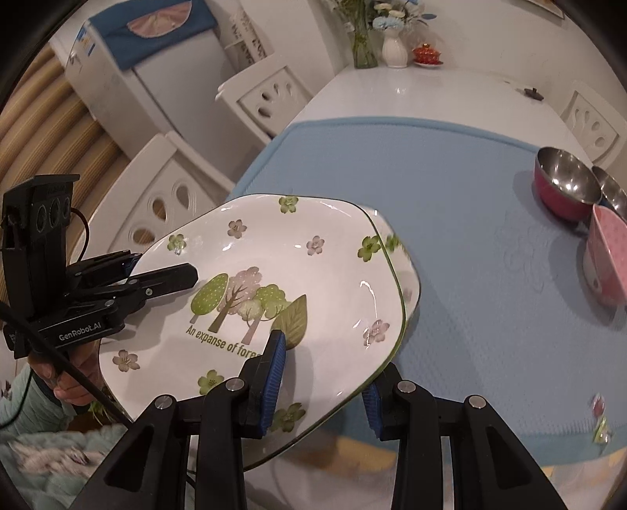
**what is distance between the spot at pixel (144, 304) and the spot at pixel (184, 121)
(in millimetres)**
985 mm

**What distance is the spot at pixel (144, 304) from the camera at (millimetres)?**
134 mm

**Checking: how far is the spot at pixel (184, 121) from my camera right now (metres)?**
0.732 m

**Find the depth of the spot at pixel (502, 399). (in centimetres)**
14.3 cm

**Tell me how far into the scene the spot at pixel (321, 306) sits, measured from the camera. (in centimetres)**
12.9 cm

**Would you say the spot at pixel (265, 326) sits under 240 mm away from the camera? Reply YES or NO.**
YES

